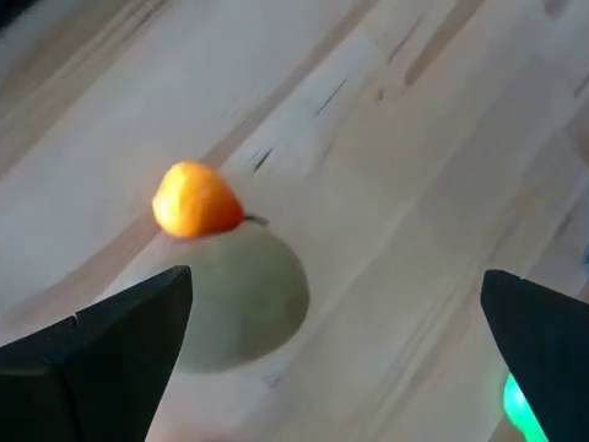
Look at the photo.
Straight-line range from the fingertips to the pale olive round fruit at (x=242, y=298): 4.4 centimeters.
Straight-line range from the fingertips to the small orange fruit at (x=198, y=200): 7.2 centimeters.
